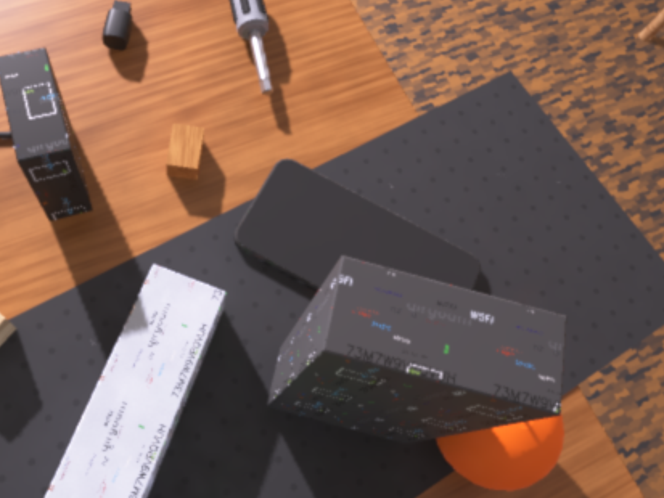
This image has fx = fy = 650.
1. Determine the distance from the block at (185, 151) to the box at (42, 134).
11 cm.
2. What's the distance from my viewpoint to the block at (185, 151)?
43 cm.
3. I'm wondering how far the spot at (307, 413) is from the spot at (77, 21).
33 cm.
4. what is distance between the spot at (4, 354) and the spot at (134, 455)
11 cm.
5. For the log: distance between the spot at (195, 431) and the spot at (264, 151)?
20 cm.
